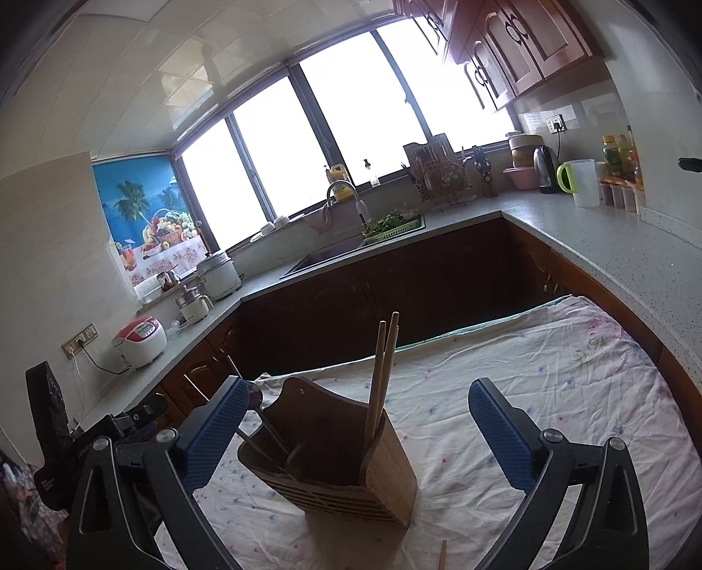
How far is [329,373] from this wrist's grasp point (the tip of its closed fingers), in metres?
0.424

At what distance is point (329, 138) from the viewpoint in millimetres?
1645

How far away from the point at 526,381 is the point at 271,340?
1437 millimetres

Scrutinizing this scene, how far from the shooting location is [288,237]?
183.9 centimetres

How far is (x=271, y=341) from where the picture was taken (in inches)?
60.87

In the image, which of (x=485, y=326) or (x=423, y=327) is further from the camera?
(x=423, y=327)

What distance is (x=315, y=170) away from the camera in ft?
5.872

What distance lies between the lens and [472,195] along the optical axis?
1317 millimetres

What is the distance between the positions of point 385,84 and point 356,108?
27.5cm

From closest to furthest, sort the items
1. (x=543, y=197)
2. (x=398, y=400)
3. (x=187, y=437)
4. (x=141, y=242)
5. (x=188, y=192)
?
(x=187, y=437) → (x=398, y=400) → (x=543, y=197) → (x=141, y=242) → (x=188, y=192)

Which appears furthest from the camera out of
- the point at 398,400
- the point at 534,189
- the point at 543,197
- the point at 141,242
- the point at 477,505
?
the point at 141,242

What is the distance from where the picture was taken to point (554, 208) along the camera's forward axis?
0.733 metres

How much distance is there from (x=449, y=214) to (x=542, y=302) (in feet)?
2.145

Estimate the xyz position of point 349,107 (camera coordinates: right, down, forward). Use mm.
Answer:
(-54, -1344, 1531)

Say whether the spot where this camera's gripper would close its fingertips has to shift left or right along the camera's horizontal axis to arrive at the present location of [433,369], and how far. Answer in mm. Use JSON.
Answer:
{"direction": "right", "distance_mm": 126}

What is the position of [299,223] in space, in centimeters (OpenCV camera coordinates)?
(-39.2, -52.7, 177.3)

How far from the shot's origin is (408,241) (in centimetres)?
113.0

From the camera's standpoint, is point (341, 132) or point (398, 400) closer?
point (398, 400)

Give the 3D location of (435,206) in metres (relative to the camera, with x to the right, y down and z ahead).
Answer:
(0.445, -0.533, 1.422)

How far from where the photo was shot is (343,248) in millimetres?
1588

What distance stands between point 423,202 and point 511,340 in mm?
1228

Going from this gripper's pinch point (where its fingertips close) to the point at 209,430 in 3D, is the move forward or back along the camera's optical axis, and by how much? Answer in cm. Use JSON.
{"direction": "back", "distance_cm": 5.3}

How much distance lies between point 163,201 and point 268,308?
1.441 m

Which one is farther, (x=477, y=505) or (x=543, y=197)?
(x=543, y=197)

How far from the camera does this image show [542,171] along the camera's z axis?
908 millimetres

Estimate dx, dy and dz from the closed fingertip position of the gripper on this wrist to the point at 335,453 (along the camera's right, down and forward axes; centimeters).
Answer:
(-2.0, 10.5, 9.4)

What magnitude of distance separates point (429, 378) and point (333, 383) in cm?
18.6
